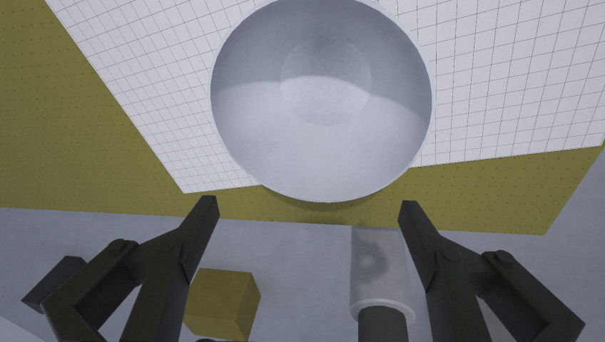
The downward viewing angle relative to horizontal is 51°.
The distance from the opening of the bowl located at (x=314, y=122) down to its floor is 5.9 centimetres.
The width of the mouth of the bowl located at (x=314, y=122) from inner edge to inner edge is 12.3 centimetres.
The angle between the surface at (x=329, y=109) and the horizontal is 0°.
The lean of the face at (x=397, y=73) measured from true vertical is 33°.
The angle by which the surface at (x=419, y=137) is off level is 86°.
